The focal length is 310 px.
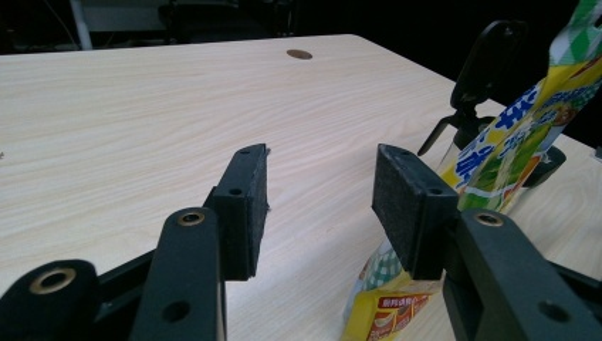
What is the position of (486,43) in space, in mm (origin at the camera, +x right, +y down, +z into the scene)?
(149, -102, 245)

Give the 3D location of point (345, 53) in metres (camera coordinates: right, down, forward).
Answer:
(0.092, -0.241, 0.631)

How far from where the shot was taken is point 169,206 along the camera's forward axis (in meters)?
0.246

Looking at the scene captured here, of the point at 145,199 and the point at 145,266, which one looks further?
the point at 145,199

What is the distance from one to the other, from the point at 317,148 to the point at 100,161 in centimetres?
21.1

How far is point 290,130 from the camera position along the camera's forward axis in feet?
1.200

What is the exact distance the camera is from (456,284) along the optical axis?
0.073m

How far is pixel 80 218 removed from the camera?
0.733 feet

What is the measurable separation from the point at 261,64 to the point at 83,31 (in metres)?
1.310

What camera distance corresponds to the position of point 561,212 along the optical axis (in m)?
0.341

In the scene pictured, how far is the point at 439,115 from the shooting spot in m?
0.479

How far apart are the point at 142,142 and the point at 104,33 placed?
165.2cm

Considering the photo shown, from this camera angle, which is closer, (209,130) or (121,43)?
(209,130)

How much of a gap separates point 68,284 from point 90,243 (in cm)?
19.0

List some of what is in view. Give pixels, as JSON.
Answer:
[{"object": "bag", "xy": [511, 134]}]

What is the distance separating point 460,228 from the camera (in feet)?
0.238

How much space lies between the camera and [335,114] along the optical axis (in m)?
0.418

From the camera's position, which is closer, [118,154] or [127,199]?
[127,199]
